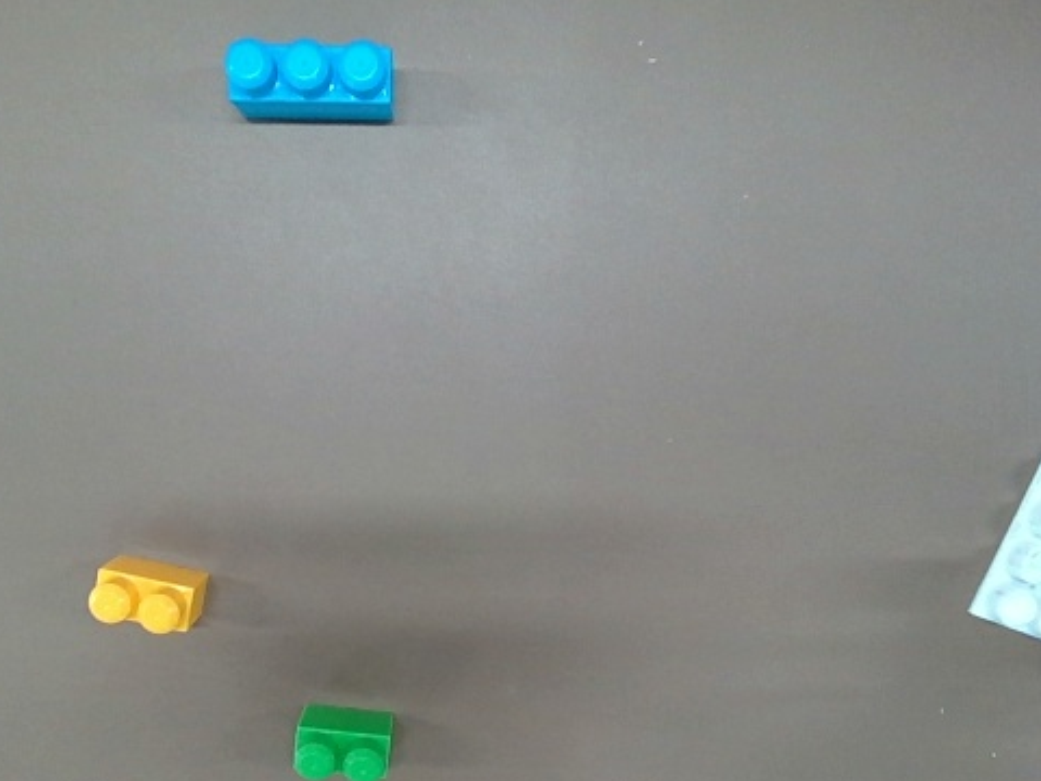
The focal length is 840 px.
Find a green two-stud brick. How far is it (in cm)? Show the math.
Pixel: (345, 740)
Opposite edges: (295, 740), (390, 751)
Apparent span = √((390 − 295)² + (751 − 740)²) = 96 px
True span ≈ 6.3 cm
Distance from the camera = focal length × true span ÷ apparent span = 840 × 6.3 ÷ 96 = 55.1 cm
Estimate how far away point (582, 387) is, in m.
0.551
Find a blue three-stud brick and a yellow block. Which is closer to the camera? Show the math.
Blue three-stud brick: at (306, 79), depth ≈ 46.3 cm
Yellow block: at (157, 595), depth ≈ 52.3 cm
Depths: 46.3 < 52.3
Answer: blue three-stud brick
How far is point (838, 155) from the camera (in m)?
0.524
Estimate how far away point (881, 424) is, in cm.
55.5
